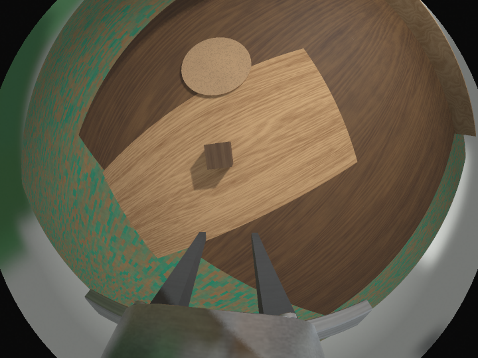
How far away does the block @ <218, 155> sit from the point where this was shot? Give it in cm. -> 18.9 centimetres
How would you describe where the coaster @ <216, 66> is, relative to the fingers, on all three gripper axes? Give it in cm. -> 2.5 centimetres to the left; 17.0 centimetres up; 13.2 centimetres forward
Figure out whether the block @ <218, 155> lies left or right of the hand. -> Left
